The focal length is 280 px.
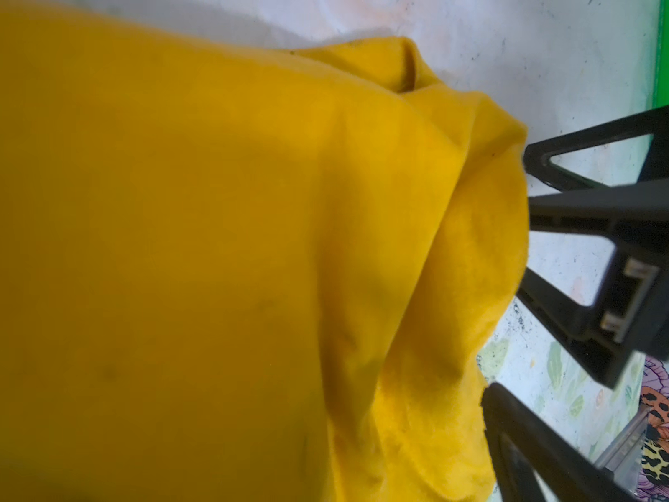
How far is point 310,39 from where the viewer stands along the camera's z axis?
101 millimetres

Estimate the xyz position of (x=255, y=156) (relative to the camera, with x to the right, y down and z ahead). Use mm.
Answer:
(-23, -26, 83)

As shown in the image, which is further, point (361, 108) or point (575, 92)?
point (575, 92)

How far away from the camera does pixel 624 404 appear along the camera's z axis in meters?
0.389

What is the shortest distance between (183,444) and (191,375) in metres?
0.017

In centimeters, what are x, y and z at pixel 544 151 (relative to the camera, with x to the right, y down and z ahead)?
(13.2, -5.8, 16.8)

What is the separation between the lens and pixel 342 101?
0.084m

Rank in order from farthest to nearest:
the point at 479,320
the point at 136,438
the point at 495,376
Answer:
the point at 495,376 → the point at 479,320 → the point at 136,438

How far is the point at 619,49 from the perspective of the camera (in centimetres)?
24.7

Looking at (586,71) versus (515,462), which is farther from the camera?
(586,71)

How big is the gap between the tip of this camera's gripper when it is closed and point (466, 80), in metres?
0.158

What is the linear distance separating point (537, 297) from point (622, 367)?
31 millimetres

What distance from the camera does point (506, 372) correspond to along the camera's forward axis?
0.679 feet

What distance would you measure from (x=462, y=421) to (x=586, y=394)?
303 millimetres

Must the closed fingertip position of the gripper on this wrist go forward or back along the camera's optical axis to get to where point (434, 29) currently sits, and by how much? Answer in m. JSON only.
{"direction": "forward", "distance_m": 0.035}

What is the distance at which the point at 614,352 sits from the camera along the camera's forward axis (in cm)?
8.9

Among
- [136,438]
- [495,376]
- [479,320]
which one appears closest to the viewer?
[136,438]

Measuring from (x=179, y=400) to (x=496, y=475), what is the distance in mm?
96

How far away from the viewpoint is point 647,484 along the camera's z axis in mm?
487

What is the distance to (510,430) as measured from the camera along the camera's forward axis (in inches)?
3.14

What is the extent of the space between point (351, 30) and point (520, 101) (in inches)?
5.18

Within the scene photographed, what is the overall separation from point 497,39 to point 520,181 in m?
0.106

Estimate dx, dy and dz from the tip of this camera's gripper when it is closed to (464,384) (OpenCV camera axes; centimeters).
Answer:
(4.9, 0.2, 1.7)

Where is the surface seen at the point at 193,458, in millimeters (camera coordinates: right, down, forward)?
(-38, 53, 80)

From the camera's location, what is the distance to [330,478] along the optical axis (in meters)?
0.106

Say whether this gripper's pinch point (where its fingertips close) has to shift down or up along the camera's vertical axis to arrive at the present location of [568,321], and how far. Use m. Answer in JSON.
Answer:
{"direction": "up", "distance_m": 0.023}

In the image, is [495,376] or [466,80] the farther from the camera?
[495,376]
